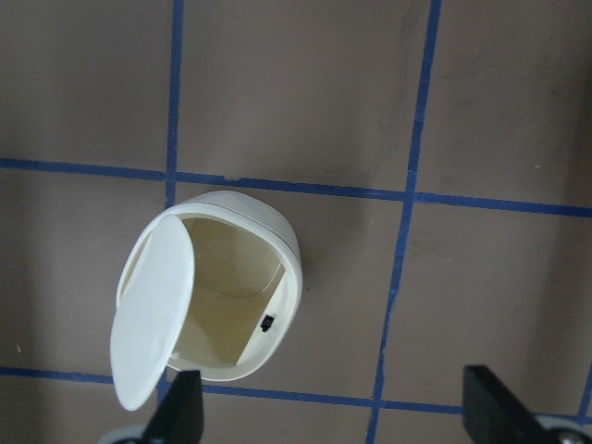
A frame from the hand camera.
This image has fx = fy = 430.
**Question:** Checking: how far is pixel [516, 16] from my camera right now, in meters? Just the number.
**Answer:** 0.402

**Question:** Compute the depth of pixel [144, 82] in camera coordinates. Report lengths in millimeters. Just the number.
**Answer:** 413

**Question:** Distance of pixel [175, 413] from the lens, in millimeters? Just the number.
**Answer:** 116

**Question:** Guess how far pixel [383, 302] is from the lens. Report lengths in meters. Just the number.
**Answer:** 0.463

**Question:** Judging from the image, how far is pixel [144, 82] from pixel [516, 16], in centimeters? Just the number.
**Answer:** 36.0

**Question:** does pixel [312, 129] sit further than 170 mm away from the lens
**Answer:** Yes.

